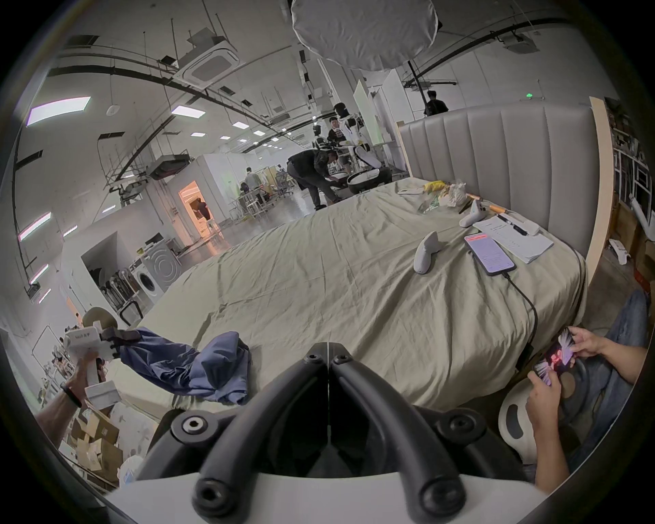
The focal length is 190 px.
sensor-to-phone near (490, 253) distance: 0.350 m
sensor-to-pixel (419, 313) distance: 0.327 m
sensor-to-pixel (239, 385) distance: 0.301 m
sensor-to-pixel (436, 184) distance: 0.768 m
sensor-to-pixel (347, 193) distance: 3.503 m
